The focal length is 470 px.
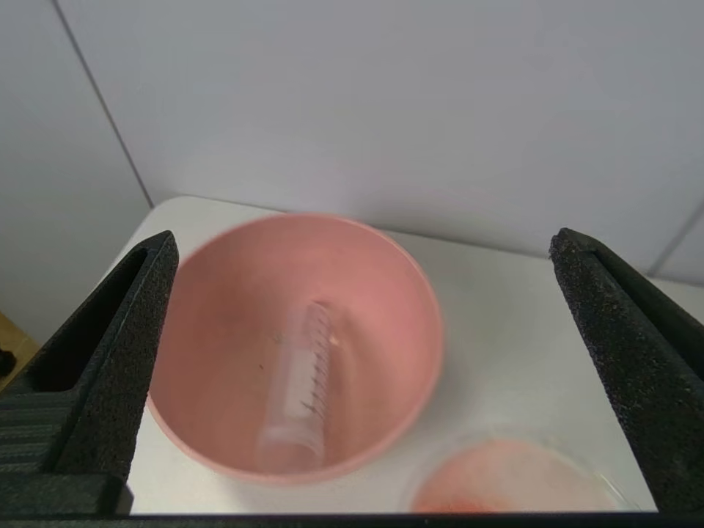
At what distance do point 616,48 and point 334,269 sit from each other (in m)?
0.189

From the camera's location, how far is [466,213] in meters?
0.344

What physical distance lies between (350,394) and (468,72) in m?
0.197

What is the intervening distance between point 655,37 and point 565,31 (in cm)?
4.0

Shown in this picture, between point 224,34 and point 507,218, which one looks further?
point 507,218

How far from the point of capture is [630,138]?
27.0 cm

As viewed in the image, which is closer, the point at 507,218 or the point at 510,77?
the point at 510,77

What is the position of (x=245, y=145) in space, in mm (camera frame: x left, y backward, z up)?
(78, -339, 86)

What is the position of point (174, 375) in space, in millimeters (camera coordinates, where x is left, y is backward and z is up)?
(92, -242, -58)

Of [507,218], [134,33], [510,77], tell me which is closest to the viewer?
[510,77]

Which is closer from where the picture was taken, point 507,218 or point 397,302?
point 397,302

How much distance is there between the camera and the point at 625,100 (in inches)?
10.00

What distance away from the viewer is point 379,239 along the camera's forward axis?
27.3cm

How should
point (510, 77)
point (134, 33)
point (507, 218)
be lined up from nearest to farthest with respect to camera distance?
point (510, 77), point (134, 33), point (507, 218)

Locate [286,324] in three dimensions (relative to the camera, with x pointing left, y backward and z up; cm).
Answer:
(4.3, -31.0, -4.0)

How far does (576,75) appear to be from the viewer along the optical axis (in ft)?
0.818

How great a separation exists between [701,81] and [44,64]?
1.306 feet

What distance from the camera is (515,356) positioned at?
30.9 centimetres

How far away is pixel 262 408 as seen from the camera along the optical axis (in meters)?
0.281

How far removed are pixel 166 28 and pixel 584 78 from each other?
0.240m

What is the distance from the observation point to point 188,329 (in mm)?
264

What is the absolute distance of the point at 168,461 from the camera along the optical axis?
0.276 metres

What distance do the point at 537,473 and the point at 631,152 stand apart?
7.43 inches
